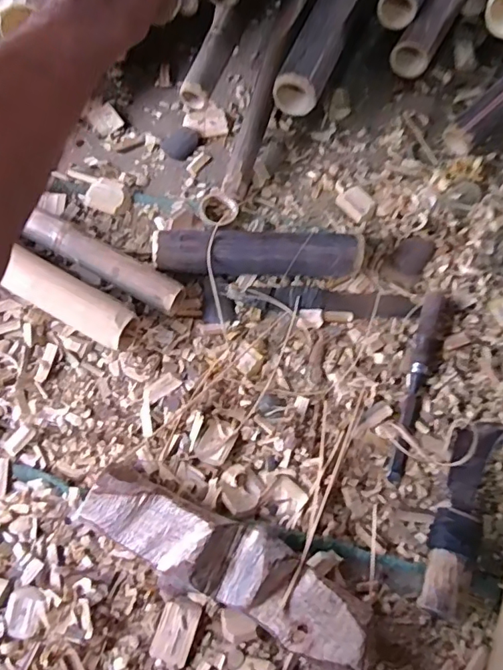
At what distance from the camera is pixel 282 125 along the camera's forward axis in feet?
2.483

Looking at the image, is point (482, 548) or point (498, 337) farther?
point (498, 337)

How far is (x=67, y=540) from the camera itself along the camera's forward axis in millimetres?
537

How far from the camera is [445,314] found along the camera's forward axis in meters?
0.653

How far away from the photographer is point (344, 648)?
467 mm

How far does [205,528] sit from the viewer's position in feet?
1.654

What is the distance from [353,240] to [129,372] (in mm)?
333

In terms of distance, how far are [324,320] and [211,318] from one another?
0.148 metres

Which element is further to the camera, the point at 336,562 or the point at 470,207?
the point at 470,207

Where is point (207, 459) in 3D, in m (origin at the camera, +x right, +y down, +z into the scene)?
(-0.052, 0.147, 0.566)

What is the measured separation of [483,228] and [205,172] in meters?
0.405

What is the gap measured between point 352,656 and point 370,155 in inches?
25.64

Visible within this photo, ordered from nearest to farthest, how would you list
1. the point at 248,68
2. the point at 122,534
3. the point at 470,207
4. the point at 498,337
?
the point at 122,534 < the point at 498,337 < the point at 470,207 < the point at 248,68

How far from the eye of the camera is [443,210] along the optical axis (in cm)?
70.9

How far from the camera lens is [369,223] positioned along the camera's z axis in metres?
0.705

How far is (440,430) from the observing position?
59.9cm

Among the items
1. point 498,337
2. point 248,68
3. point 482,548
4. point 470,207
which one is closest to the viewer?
point 482,548

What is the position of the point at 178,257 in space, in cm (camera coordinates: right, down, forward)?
(-9.3, -9.8, 61.6)

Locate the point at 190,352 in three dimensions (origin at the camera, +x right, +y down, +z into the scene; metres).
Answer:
(-0.078, 0.023, 0.622)

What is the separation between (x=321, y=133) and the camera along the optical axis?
751 mm

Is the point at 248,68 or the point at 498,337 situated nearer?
the point at 498,337

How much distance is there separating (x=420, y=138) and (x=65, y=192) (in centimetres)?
53.3

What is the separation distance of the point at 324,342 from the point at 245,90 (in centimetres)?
43.4
